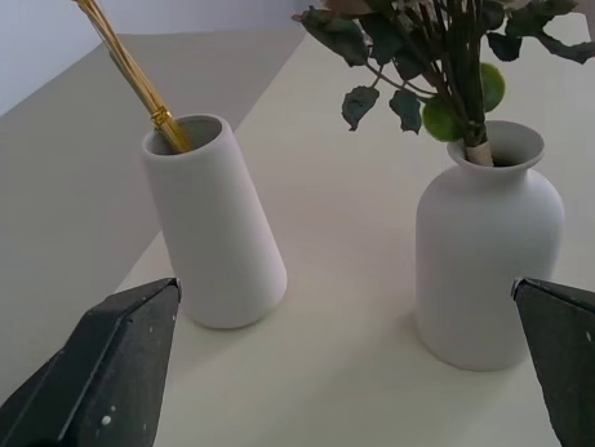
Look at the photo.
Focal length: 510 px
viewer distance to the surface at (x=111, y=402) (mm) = 66
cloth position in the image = no cloth visible
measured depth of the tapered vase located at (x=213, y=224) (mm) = 322
